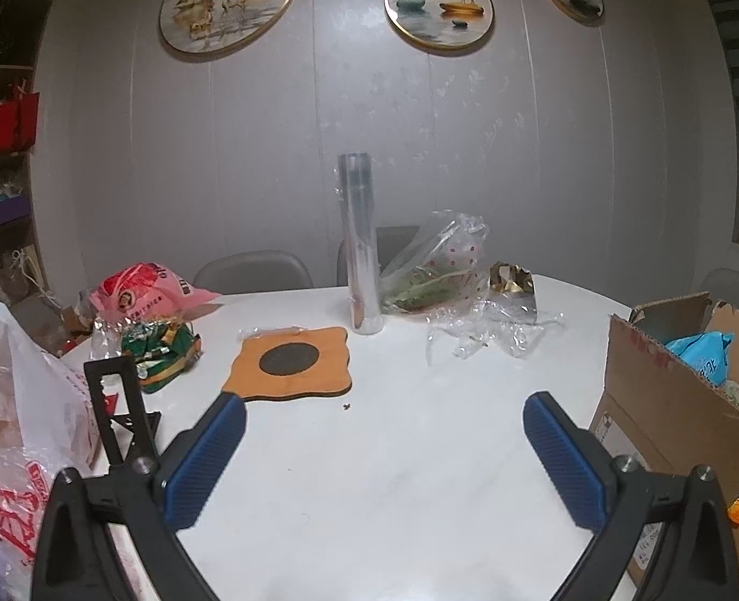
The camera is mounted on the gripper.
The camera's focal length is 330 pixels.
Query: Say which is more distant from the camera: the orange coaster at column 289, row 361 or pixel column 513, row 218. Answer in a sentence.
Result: For the orange coaster at column 289, row 361 versus pixel column 513, row 218, the deeper object is pixel column 513, row 218.
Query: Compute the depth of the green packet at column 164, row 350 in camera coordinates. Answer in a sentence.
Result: Seen from the camera, the green packet at column 164, row 350 lies at a depth of 43.9 cm.
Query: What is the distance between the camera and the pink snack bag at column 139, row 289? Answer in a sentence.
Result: From where the picture was taken, the pink snack bag at column 139, row 289 is about 56.3 cm away.
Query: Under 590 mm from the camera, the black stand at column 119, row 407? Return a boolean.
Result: true
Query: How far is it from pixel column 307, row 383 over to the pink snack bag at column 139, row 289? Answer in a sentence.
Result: Measured point to point, pixel column 307, row 383 and the pink snack bag at column 139, row 289 are 43.7 cm apart.
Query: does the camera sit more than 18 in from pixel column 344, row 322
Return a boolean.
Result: true
